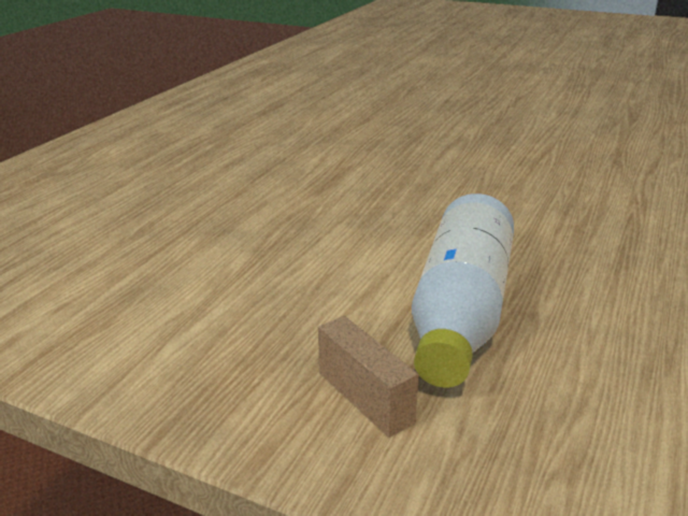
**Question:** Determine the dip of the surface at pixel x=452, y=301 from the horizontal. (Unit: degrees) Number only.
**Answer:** 22

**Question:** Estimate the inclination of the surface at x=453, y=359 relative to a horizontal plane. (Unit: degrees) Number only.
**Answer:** 90

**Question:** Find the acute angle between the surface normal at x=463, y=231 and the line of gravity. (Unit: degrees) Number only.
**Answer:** 9

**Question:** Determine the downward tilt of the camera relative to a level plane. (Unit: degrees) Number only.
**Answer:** 30

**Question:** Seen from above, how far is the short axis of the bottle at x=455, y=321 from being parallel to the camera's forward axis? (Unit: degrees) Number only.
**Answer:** 74

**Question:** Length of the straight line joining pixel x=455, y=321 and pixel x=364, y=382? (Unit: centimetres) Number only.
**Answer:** 6.1

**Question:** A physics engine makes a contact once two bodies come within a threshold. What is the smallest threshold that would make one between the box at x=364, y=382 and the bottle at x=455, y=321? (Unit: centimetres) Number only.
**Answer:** 1.2

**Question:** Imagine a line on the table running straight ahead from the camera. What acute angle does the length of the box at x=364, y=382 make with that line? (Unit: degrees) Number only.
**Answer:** 35

